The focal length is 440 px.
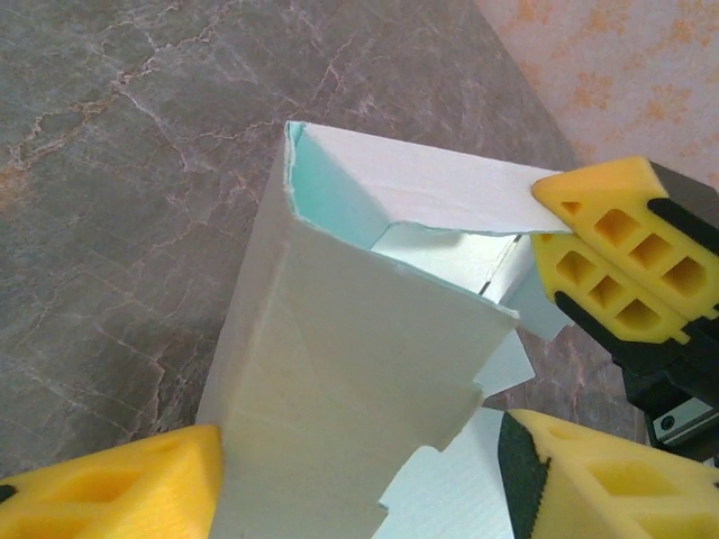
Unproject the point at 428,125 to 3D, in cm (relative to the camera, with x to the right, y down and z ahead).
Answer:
(5.6, -11.0, 33.2)

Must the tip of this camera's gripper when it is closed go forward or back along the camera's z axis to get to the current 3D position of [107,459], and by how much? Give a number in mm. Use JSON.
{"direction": "back", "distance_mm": 20}

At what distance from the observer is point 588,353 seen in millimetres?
360

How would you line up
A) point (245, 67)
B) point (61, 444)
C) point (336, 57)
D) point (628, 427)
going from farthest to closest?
1. point (628, 427)
2. point (336, 57)
3. point (245, 67)
4. point (61, 444)

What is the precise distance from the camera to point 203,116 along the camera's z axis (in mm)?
198

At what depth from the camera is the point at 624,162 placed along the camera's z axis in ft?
0.50

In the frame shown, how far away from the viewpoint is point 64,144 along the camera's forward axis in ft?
0.50

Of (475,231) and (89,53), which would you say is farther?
(89,53)

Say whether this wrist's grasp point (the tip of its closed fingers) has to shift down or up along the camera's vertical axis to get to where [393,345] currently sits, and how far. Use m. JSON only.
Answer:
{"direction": "up", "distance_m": 0.021}

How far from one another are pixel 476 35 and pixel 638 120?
10.70 inches

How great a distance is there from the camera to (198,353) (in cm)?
15.6

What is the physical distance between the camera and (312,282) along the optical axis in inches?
2.97

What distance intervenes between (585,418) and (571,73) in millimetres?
491

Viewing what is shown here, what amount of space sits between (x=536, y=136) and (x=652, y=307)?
39.8 cm

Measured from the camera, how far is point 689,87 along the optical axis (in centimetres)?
54.7

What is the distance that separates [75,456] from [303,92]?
0.676ft

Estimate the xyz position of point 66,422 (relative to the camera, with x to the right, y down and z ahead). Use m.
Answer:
(-0.081, 0.043, 0.124)

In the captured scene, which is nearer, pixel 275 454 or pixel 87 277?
pixel 275 454

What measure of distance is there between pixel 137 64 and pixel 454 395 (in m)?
0.19

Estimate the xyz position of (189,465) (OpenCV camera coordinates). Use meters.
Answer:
(-0.029, 0.034, 0.078)

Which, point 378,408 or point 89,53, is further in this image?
point 89,53

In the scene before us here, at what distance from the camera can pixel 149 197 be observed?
0.548ft

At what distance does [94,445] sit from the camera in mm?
126

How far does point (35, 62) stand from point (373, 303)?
0.16 metres

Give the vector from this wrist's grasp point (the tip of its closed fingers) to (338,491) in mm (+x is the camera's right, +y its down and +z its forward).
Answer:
(-5, 14, 4)

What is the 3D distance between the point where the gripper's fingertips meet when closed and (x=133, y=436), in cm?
8.1

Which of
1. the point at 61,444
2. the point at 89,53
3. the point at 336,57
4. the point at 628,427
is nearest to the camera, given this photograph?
the point at 61,444
